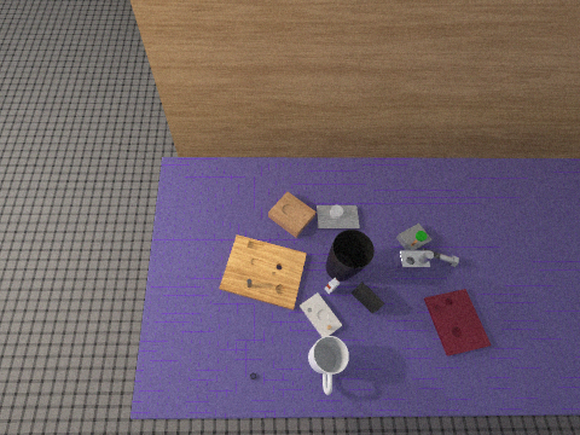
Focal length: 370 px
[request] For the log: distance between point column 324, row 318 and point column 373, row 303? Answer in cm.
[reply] 11.9 cm
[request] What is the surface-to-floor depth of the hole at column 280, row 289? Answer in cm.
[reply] 1.0 cm
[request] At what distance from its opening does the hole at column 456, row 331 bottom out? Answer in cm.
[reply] 1.1 cm
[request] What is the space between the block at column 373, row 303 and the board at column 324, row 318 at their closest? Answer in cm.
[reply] 7.0 cm
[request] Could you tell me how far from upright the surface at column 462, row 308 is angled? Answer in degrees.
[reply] 90 degrees
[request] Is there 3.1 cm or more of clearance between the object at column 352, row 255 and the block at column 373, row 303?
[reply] Nope
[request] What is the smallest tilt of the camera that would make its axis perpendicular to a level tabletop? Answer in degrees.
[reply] 26 degrees
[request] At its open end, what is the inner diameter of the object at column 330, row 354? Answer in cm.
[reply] 6.9 cm
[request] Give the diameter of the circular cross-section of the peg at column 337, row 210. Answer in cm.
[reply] 3.3 cm
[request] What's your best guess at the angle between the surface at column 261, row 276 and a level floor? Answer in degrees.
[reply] 0 degrees
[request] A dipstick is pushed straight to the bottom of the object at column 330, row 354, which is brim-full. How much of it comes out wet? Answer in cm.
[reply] 9.3 cm
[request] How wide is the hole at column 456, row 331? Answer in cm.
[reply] 2.4 cm
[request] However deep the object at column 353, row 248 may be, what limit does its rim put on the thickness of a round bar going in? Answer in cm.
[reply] 8.8 cm
